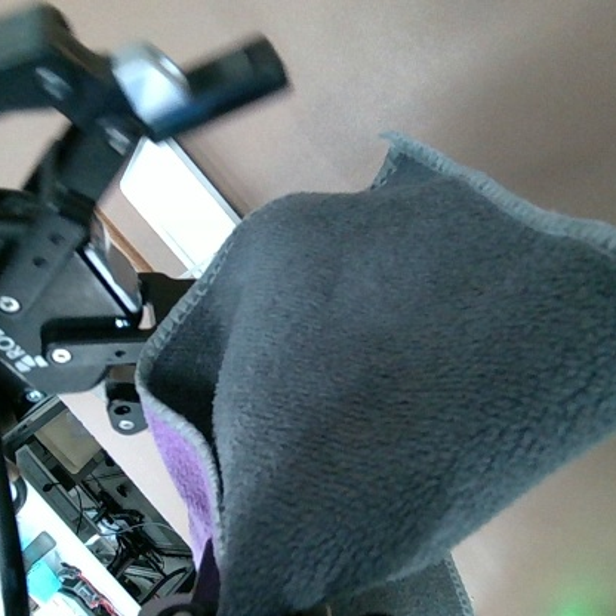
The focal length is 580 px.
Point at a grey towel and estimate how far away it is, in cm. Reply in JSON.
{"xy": [391, 354], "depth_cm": 12.9}
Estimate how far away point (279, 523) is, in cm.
11.4
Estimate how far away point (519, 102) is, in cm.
33.3
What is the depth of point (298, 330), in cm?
14.2
